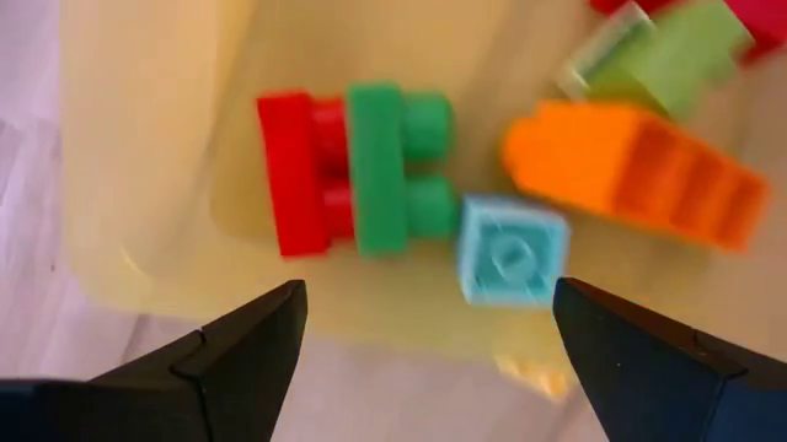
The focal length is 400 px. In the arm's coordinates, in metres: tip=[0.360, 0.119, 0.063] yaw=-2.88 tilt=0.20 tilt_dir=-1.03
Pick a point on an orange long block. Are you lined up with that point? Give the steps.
Orange long block: at (599, 157)
Going straight down, the gripper lands at: (428, 238)
Offset right in the picture ≈ 0.051 m
Offset up in the picture ≈ 0.037 m
Picture right, in the arm's axes = (cos(yaw), sin(yaw)) = (cos(-2.88), sin(-2.88)) = (-0.966, -0.259)
Picture up, in the arm's axes = (-sin(yaw), cos(yaw)) = (0.259, -0.966)
Move = offset right × picture right + offset up × picture up = 0.051 × (-0.966, -0.259) + 0.037 × (0.259, -0.966) = (-0.040, -0.049) m
Target = tip + move = (0.360, 0.119) + (-0.040, -0.049) = (0.320, 0.070) m
Distance to move = √((-0.040)² + (-0.049)²) = 0.063 m
Lined up (within 0.02 m)? 0.063 ≥ 0.02, so no
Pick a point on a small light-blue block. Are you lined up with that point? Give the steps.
Small light-blue block: at (514, 233)
Going straight down, the gripper lands at: (428, 238)
Offset right in the picture ≈ 0.030 m
Offset up in the picture ≈ 0.011 m
Picture right, in the arm's axes = (cos(yaw), sin(yaw)) = (cos(-2.88), sin(-2.88)) = (-0.966, -0.259)
Picture up, in the arm's axes = (-sin(yaw), cos(yaw)) = (0.259, -0.966)
Move = offset right × picture right + offset up × picture up = 0.030 × (-0.966, -0.259) + 0.011 × (0.259, -0.966) = (-0.026, -0.018) m
Target = tip + move = (0.360, 0.119) + (-0.026, -0.018) = (0.334, 0.101) m
Distance to move = √((-0.026)² + (-0.018)²) = 0.032 m
Lined up (within 0.02 m)? 0.032 ≥ 0.02, so no
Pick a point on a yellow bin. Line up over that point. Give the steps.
Yellow bin: at (174, 60)
Going straight down, the gripper lands at: (428, 238)
Offset right in the picture ≈ -0.117 m
Offset up in the picture ≈ 0.082 m
Picture right, in the arm's axes = (cos(yaw), sin(yaw)) = (cos(-2.88), sin(-2.88)) = (-0.966, -0.259)
Picture up, in the arm's axes = (-sin(yaw), cos(yaw)) = (0.259, -0.966)
Move = offset right × picture right + offset up × picture up = -0.117 × (-0.966, -0.259) + 0.082 × (0.259, -0.966) = (0.134, -0.049) m
Target = tip + move = (0.360, 0.119) + (0.134, -0.049) = (0.494, 0.070) m
Distance to move = √(0.134² + (-0.049)²) = 0.143 m
Lined up before the move (within 0.02 m)? 0.143 ≥ 0.02, so no
